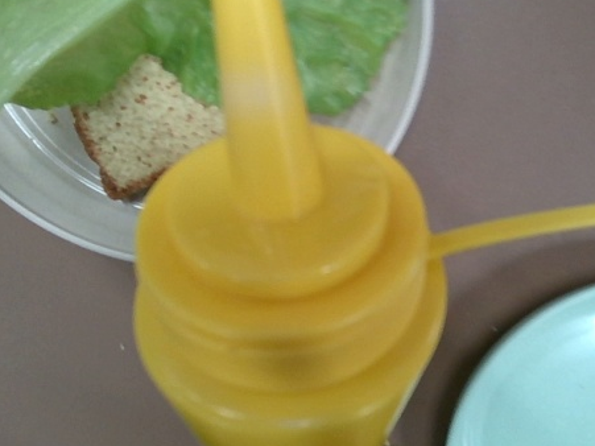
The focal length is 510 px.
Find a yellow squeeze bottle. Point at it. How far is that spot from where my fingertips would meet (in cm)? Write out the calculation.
Where the fingertips would meet: at (323, 427), depth ≈ 16.4 cm
Yellow squeeze bottle: at (293, 294), depth ≈ 7.1 cm
Forward = object depth - fingertip depth = 7.1 - 16.4 = -9.3 cm
Right of the fingertips ≈ 0.2 cm
Down from the fingertips ≈ -5.2 cm
Total distance = sqrt(forward^2 + right^2 + down^2) = sqrt((-9.3)^2 + 0.2^2 + (-5.2)^2) = 10.7 cm
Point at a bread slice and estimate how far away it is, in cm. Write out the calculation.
Location: (147, 123)
Edges: (93, 159), (184, 94)
Size in the image = sqrt((184 - 93)^2 + (159 - 94)^2) = 112 px
True size ≈ 4.6 cm
Depth = focal length * true size / size in the image = 510 * 4.6 / 112 = 20.9 cm
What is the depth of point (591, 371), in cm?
28.3
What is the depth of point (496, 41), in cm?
23.1
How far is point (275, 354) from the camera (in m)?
0.072
